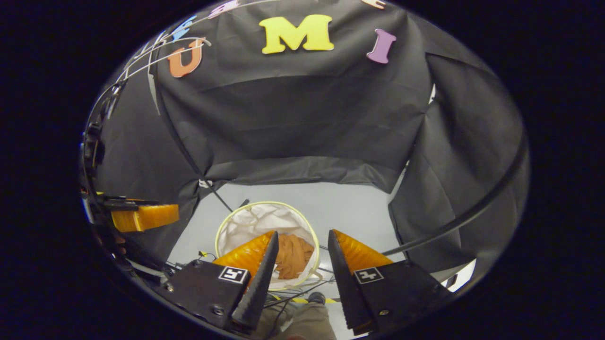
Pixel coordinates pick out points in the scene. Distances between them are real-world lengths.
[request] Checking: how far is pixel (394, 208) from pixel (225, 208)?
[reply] roughly 1.355 m
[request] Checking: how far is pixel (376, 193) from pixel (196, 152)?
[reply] roughly 1.581 m
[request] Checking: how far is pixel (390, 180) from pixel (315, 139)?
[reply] roughly 0.814 m
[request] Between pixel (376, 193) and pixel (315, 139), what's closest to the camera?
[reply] pixel (315, 139)
